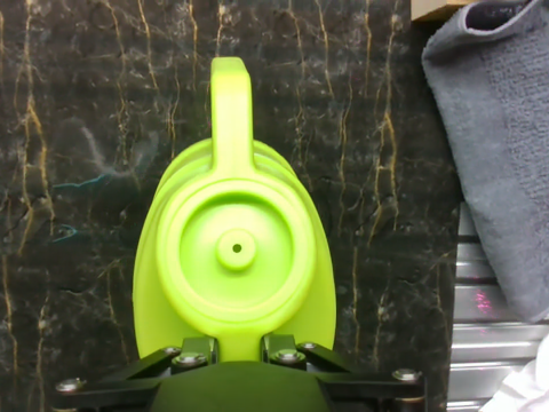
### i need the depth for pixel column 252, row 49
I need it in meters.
0.426 meters

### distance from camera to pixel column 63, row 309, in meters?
0.422 meters

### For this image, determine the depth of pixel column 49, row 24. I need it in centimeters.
39.2 centimeters

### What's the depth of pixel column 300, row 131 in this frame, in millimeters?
443 millimeters

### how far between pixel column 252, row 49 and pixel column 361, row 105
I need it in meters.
0.106 meters

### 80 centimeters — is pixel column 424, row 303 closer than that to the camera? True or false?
true

